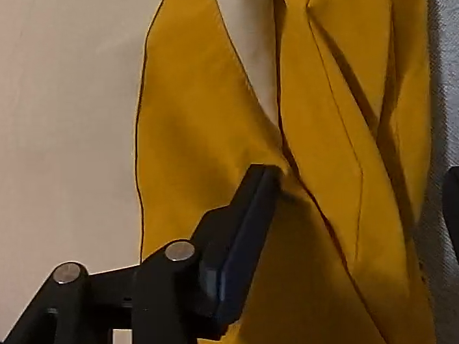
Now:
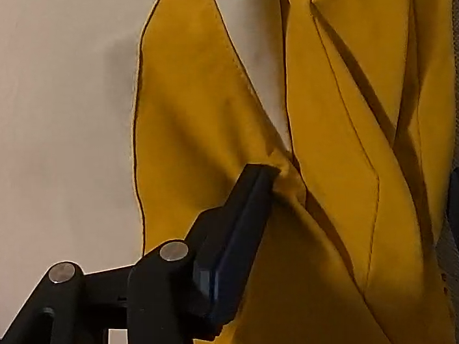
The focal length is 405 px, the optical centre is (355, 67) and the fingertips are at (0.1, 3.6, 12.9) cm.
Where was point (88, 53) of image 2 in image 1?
[92, 57]
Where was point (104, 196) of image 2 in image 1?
[105, 196]
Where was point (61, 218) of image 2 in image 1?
[63, 218]
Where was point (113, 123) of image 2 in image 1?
[116, 123]
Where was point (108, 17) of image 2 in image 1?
[112, 22]
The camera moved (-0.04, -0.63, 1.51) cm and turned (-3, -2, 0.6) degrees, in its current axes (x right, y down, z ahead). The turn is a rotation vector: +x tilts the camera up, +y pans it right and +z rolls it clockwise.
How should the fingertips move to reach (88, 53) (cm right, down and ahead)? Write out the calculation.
Same point in image 1: (92, 57)
Lens distortion: large, but it mostly cancels out here
Without the rotation = (92, 57) rotated by (3, 2, -0.6) degrees = (111, 39)
Parallax in x = 111 − 88 = 23 px
Pixels from centre = 111 − 355 = -244 px
Depth = (focal length × move right − pixels from centre × move ahead) / parallax = (405 × (-0.04) − (-244) × 1.51) / 23 = (-16.2 − (-368.44)) / 23 = 352.24 / 23 = 15.3 cm
Right of the camera ≈ -12.0 cm
Down from the camera ≈ -0.6 cm
Offset = (right, down, depth) − fingertips = (-12.0, -0.6, 15.3) − (0.1, 3.6, 12.9) = (-12.1, -4.2, 2.4) cm
Would closing now pinch that exact spot? no
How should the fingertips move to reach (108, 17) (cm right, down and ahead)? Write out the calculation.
Same point in image 1: (112, 22)
Lens distortion: large, but it mostly cancels out here
Without the rotation = (112, 22) rotated by (3, 2, -0.6) degrees = (129, 4)
Parallax in x = 129 − 108 = 21 px
Pixels from centre = 129 − 355 = -226 px
Depth = (focal length × move right − pixels from centre × move ahead) / parallax = (405 × (-0.04) − (-226) × 1.51) / 21 = (-16.2 − (-341.26)) / 21 = 325.06 / 21 = 15.5 cm
Right of the camera ≈ -11.0 cm
Down from the camera ≈ -2.3 cm
Offset = (right, down, depth) − fingertips = (-11.0, -2.3, 15.5) − (0.1, 3.6, 12.9) = (-11.1, -5.9, 2.6) cm
Would closing now pinch that exact spot? no
